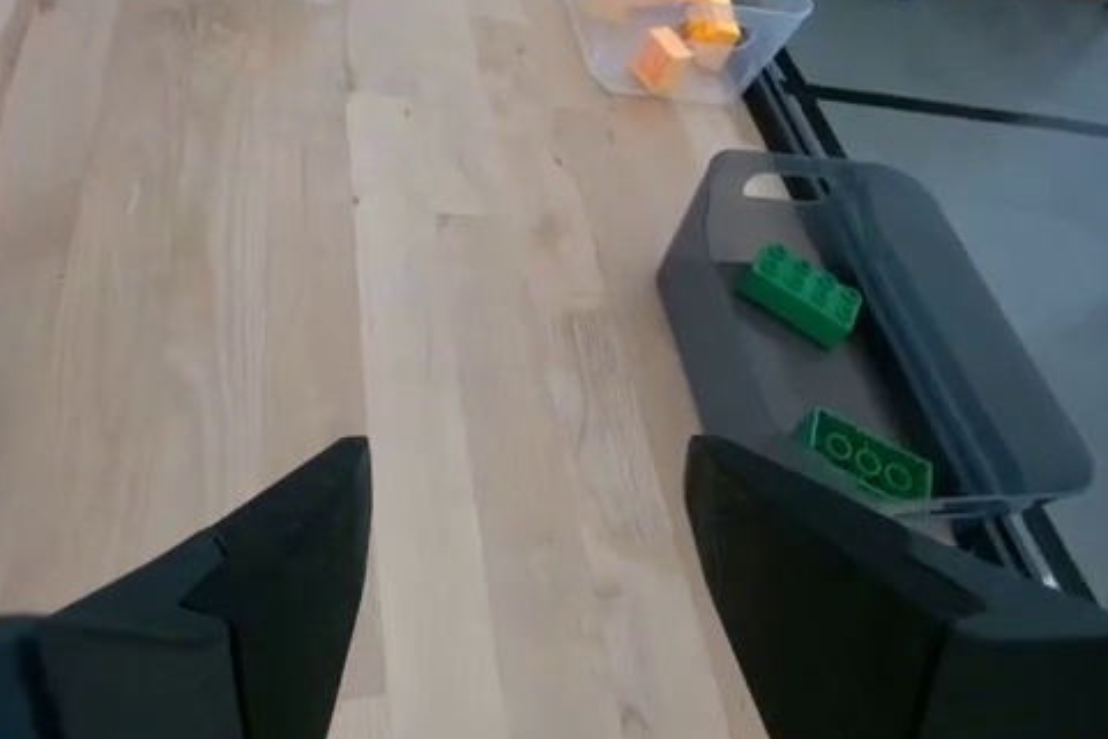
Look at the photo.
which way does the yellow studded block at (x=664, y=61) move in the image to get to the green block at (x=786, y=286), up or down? down
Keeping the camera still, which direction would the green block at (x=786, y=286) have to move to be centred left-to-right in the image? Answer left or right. left
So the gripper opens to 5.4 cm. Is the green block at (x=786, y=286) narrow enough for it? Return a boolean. true
